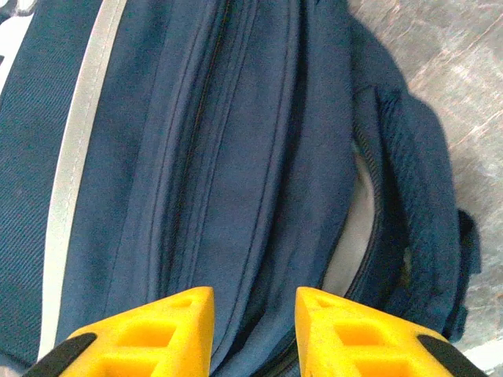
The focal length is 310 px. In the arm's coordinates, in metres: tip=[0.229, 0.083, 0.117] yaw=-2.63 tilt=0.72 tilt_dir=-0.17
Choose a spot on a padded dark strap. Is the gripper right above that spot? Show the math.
Padded dark strap: at (416, 197)
Where the gripper would land: (299, 275)
Gap right in the picture ≈ 0.037 m
Gap up in the picture ≈ 0.031 m
Picture right, in the arm's axes = (cos(yaw), sin(yaw)) = (cos(-2.63), sin(-2.63)) = (-0.872, -0.490)
Picture up, in the arm's axes = (-sin(yaw), cos(yaw)) = (0.490, -0.872)
Move = gap right × picture right + gap up × picture up = 0.037 × (-0.872, -0.490) + 0.031 × (0.490, -0.872) = (-0.017, -0.045) m
New position = tip + move = (0.229, 0.083) + (-0.017, -0.045) = (0.212, 0.038) m
Length of the move = √((-0.017)² + (-0.045)²) = 0.048 m
Lined up (within 0.02 m)? 0.048 ≥ 0.02, so no
